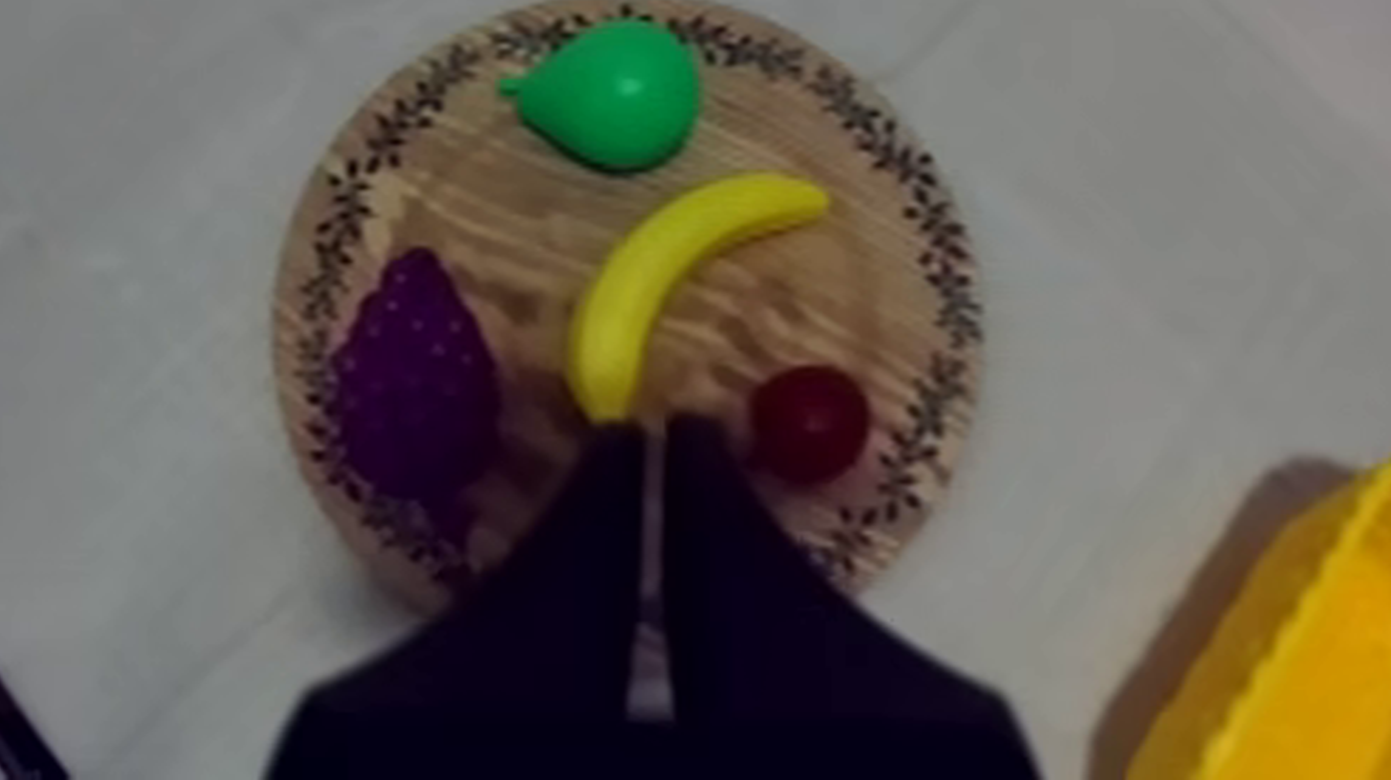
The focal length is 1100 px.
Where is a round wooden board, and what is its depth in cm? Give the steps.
Pixel: (484, 233)
Endpoints: (276, 316), (977, 278)
Size in the image = √((977 - 276)² + (316 - 278)²) = 702 px
Actual size ≈ 30.7 cm
Depth = focal length · actual size / size in the image = 1100 · 30.7 / 702 = 48.1 cm
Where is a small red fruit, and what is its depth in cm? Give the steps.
Pixel: (807, 422)
Endpoints: (806, 487), (812, 366)
Size in the image = √((812 - 806)² + (487 - 366)²) = 121 px
Actual size ≈ 4.9 cm
Depth = focal length · actual size / size in the image = 1100 · 4.9 / 121 = 44.5 cm
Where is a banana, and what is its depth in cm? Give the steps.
Pixel: (631, 295)
Endpoints: (569, 384), (774, 173)
Size in the image = √((774 - 569)² + (384 - 173)²) = 294 px
Actual size ≈ 12.3 cm
Depth = focal length · actual size / size in the image = 1100 · 12.3 / 294 = 46.0 cm
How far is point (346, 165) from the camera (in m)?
0.478
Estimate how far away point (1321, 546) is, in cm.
36.8
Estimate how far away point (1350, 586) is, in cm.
45.2
